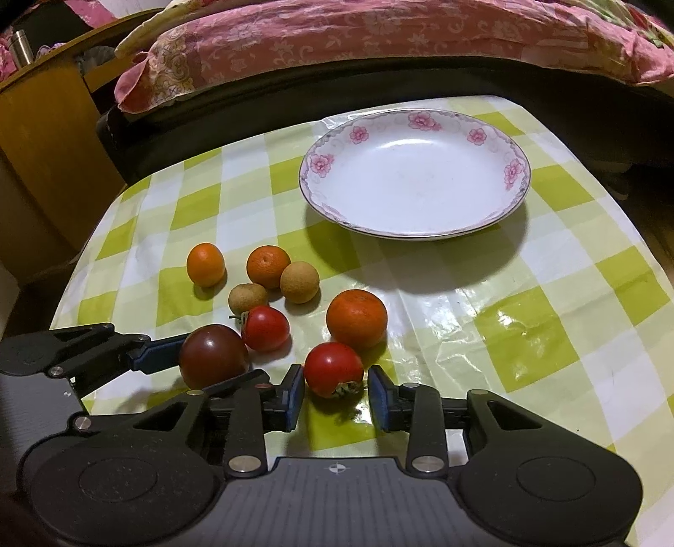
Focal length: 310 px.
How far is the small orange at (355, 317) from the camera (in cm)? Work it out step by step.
Physical size ≈ 3.3 cm
Edges: (329, 306), (385, 330)
Size in pixels = √((385 - 329)² + (330 - 306)²) = 61 px
Distance = focal length · physical size / size in pixels = 310 · 3.3 / 61 = 16.8 cm
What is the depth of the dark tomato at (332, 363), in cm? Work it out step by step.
Physical size ≈ 2.5 cm
Edges: (330, 342), (336, 396)
Size in pixels = √((336 - 330)² + (396 - 342)²) = 54 px
Distance = focal length · physical size / size in pixels = 310 · 2.5 / 54 = 14.4 cm
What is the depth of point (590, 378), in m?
0.133
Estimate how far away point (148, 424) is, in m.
0.065
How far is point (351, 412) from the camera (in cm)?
15.7
